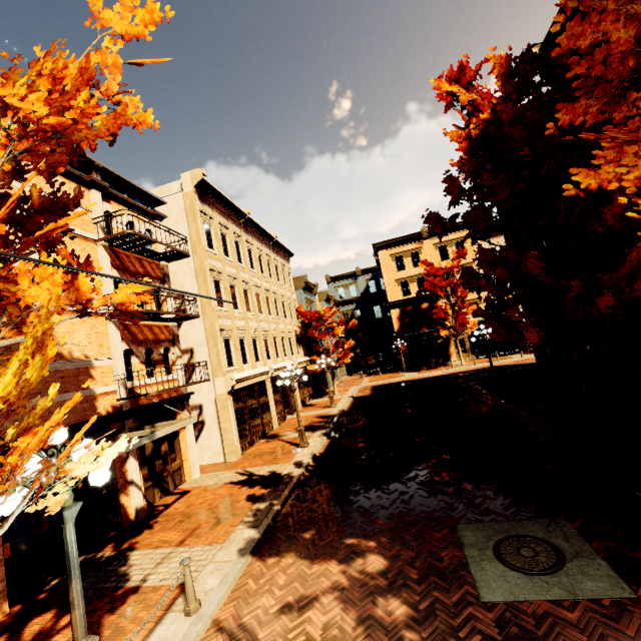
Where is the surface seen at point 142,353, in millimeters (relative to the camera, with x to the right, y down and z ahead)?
(-6470, 1185, 11664)

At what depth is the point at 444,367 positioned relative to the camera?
32.7 meters

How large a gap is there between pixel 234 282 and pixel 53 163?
48.0ft

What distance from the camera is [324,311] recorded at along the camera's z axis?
27.3 metres

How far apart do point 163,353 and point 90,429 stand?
166 inches

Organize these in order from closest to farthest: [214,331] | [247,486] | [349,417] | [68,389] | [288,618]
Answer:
[288,618] < [68,389] < [247,486] < [214,331] < [349,417]

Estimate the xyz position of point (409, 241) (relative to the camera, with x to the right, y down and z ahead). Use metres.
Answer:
(10.24, -9.08, 37.03)

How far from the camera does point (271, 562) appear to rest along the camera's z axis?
268 inches

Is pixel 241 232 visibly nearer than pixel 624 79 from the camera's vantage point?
No

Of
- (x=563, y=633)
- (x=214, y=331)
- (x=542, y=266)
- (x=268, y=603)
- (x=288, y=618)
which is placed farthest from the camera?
(x=214, y=331)

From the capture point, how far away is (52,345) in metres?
3.98

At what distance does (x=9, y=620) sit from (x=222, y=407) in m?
8.49

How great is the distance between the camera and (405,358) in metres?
36.3

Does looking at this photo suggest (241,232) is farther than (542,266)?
Yes

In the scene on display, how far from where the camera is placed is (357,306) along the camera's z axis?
49406 mm

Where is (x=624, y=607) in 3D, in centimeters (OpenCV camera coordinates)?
(411, 388, 434)

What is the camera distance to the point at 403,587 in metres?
5.43

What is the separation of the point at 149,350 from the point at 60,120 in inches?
411

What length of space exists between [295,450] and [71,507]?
1049 cm

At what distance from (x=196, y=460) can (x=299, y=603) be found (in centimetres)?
892

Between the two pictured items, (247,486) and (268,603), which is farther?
(247,486)

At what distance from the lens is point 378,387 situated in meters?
28.8

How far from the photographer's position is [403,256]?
121 ft
